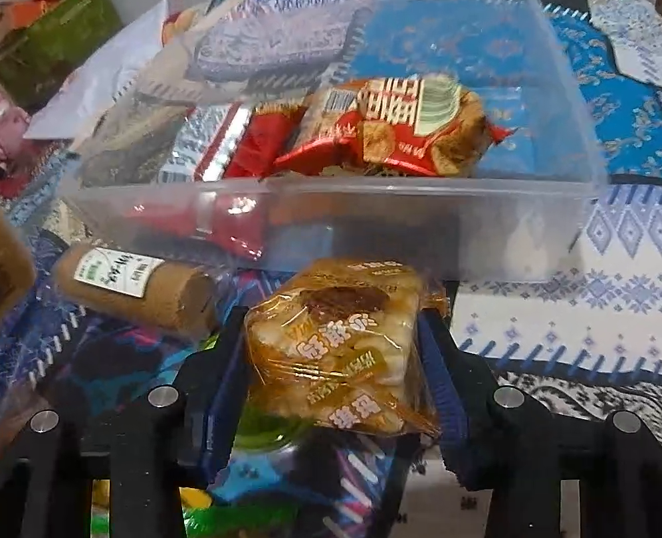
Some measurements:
Depth comparison between pixel (32, 20) and the orange snack packet near (336, 344): which is farther?

pixel (32, 20)

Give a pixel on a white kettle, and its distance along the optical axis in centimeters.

No white kettle in this image.

Depth of pixel (443, 54) from the viewer in centimeters?

27.6

